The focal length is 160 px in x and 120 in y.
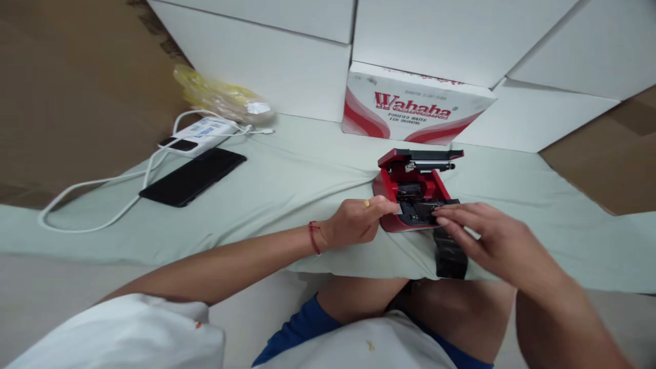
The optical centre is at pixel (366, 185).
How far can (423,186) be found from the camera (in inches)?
12.94

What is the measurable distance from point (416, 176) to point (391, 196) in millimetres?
109

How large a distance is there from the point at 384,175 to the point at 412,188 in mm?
78

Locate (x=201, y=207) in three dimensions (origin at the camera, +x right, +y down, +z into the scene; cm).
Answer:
(-29.5, 5.3, 29.0)

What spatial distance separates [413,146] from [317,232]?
0.400m

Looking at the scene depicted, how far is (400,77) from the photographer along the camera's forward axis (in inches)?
13.44

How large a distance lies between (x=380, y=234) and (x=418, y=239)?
0.078 metres

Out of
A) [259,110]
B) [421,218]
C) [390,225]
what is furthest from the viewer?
[259,110]

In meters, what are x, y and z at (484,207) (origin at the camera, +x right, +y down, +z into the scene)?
(0.153, 0.039, 0.209)

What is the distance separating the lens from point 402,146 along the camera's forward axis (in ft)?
1.535

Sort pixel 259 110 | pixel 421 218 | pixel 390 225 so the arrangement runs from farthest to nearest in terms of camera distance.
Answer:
1. pixel 259 110
2. pixel 390 225
3. pixel 421 218

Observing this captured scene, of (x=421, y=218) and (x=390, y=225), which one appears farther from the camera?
(x=390, y=225)

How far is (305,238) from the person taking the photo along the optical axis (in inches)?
9.34

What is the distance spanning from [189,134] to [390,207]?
0.462 meters

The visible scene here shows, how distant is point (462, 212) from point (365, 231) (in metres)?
0.129

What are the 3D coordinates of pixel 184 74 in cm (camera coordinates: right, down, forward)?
(-36.6, -29.4, 32.7)

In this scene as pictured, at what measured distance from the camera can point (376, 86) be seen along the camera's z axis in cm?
34.1

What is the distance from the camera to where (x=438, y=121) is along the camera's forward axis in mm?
421

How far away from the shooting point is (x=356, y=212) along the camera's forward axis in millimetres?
216

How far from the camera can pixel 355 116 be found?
41.6cm

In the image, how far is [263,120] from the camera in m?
0.417

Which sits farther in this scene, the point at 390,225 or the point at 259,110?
the point at 259,110
